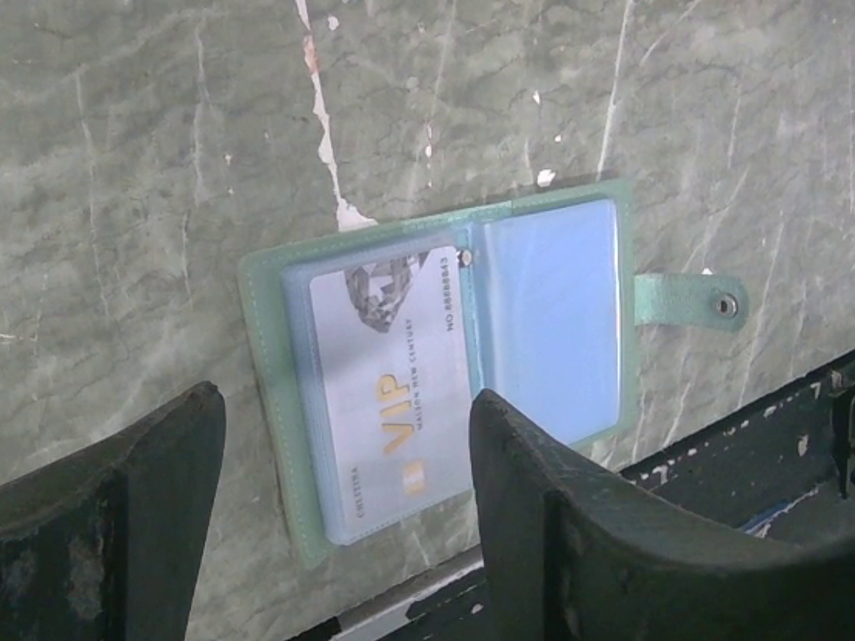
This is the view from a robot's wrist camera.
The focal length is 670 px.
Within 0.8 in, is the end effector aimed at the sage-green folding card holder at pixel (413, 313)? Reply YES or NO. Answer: NO
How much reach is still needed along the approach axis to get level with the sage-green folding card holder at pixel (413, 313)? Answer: 6 cm
